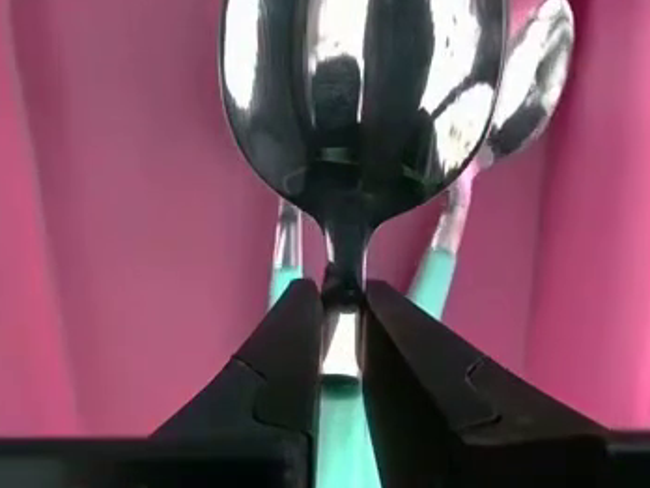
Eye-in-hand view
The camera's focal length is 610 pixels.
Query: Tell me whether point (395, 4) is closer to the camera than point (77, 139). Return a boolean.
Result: True
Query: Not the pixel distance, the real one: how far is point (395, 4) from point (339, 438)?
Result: 2.6 in.
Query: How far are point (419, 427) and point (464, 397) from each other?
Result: 0.3 in.
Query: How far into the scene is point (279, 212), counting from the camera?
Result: 8.0 in.
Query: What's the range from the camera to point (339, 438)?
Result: 3.9 in.
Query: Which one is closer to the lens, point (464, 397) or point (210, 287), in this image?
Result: Point (464, 397).
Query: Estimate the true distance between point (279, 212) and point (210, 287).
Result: 1.4 in.
